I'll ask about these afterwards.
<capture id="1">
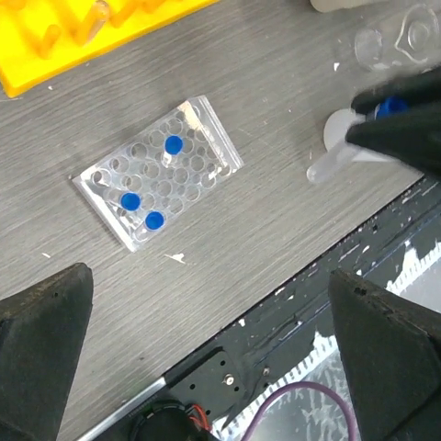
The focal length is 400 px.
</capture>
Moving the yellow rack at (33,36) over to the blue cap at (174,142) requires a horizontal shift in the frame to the right.
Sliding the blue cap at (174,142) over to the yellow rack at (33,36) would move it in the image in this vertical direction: up.
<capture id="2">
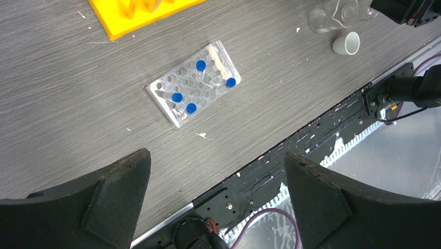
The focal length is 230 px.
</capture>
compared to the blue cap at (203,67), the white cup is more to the right in this shot.
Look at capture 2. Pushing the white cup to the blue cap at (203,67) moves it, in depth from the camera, closer
